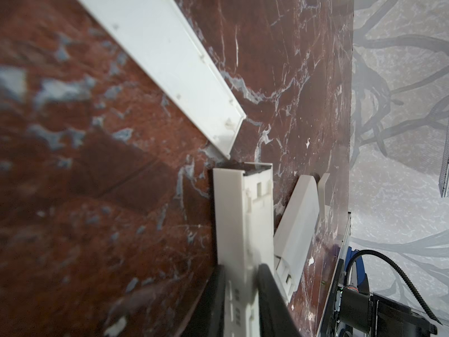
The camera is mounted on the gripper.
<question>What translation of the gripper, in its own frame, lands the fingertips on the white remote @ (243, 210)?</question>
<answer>0.1 inches right, 1.3 inches up, 0.2 inches forward</answer>
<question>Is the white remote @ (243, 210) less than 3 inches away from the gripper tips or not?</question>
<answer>Yep</answer>
